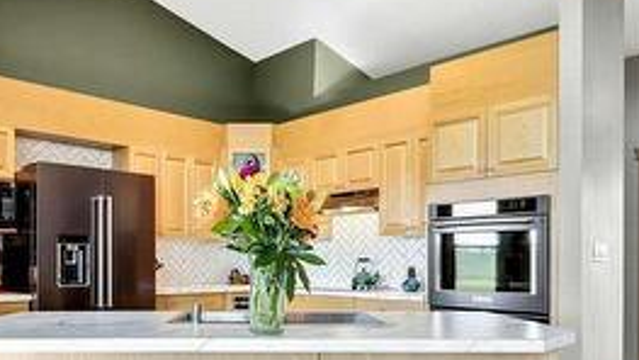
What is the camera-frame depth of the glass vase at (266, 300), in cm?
192.7
